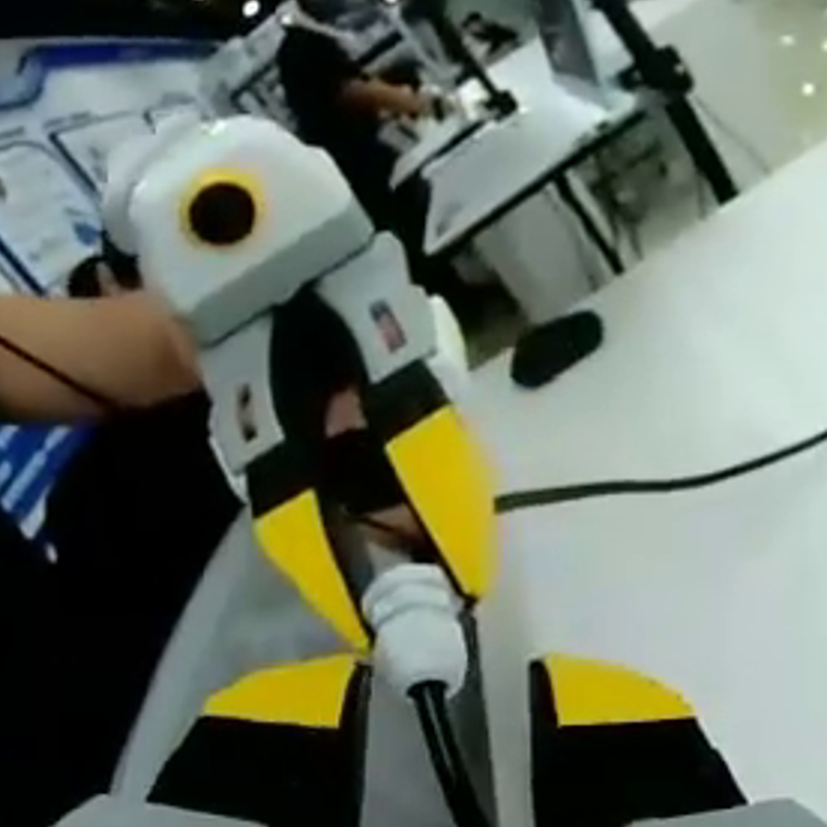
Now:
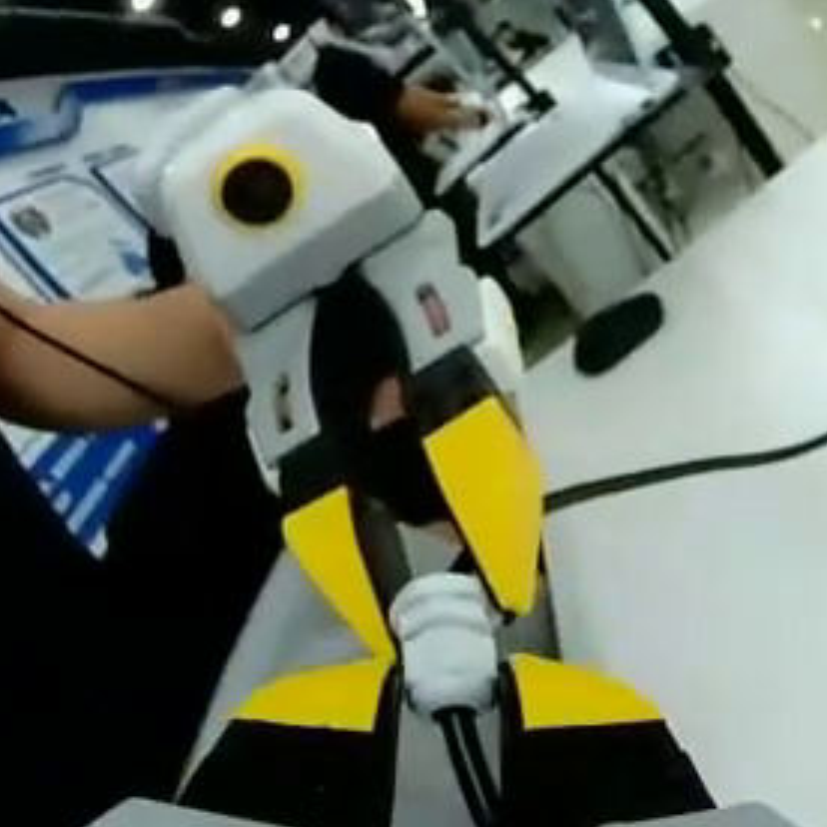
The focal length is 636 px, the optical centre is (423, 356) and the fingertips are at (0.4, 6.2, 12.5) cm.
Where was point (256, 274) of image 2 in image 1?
[216, 291]
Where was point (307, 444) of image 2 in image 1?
[271, 452]
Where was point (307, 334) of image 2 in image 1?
[265, 348]
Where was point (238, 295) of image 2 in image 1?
[199, 311]
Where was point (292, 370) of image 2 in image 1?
[253, 382]
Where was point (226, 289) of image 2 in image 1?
[187, 305]
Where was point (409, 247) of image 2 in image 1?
[362, 267]
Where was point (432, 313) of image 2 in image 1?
[387, 329]
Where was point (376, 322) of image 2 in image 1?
[332, 337]
